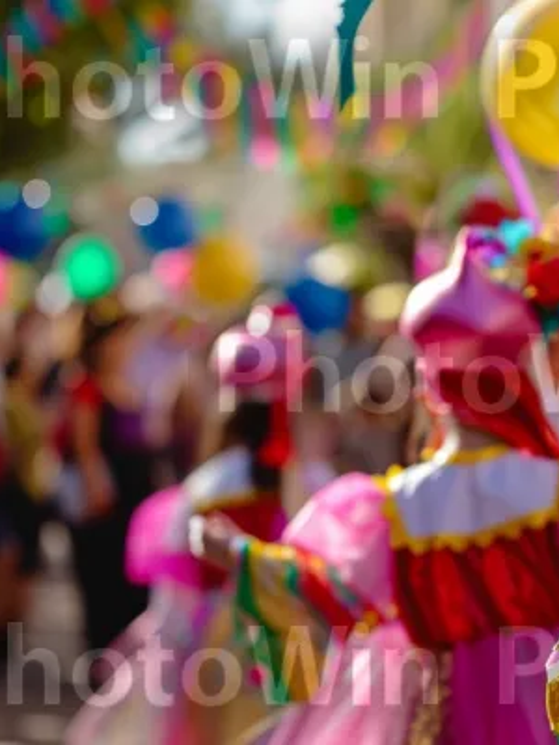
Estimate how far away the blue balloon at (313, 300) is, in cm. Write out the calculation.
Endpoints: (285, 295), (350, 295)
Real size ≈ 24.7 cm
Apparent size = 350 − 285 = 65 px
Focal length ≈ 3020 px
Depth = focal length × real size ÷ apparent size = 3020 × 24.7 ÷ 65 = 1147.6 cm
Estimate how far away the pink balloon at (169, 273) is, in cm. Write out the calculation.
Endpoints: (176, 249), (176, 292)
Real size ≈ 28.5 cm
Apparent size = 292 − 249 = 43 px
Depth = focal length × real size ÷ apparent size = 3020 × 28.5 ÷ 43 = 2001.6 cm
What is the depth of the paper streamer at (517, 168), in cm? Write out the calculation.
Endpoints: (491, 118), (537, 230)
Real size ≈ 29.8 cm
Apparent size = √((537 − 491)² + (230 − 118)²) = 121 px
Depth = focal length × real size ÷ apparent size = 3020 × 29.8 ÷ 121 = 743.8 cm
